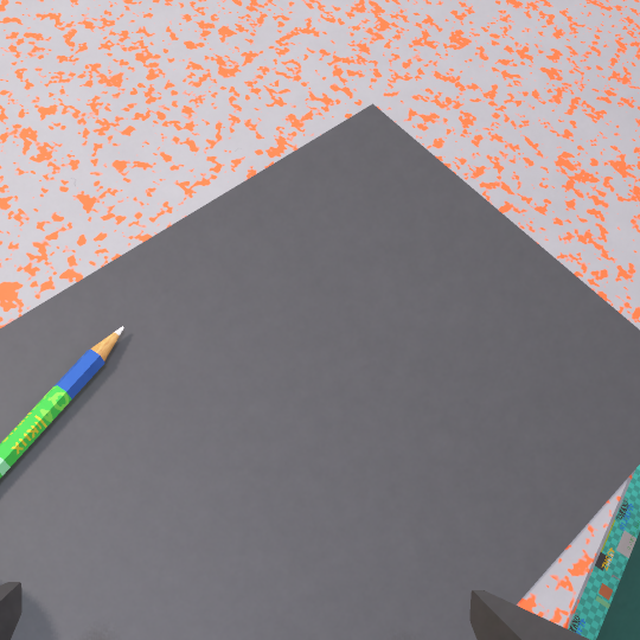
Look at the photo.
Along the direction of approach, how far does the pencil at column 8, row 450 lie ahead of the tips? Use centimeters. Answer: ~13.1 centimeters.
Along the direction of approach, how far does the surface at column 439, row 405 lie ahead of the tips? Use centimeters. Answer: ~17.5 centimeters.
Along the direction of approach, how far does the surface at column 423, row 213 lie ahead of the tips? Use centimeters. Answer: ~24.1 centimeters.
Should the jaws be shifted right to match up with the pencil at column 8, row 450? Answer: No.
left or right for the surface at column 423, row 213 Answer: Right.
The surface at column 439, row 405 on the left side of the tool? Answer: No.
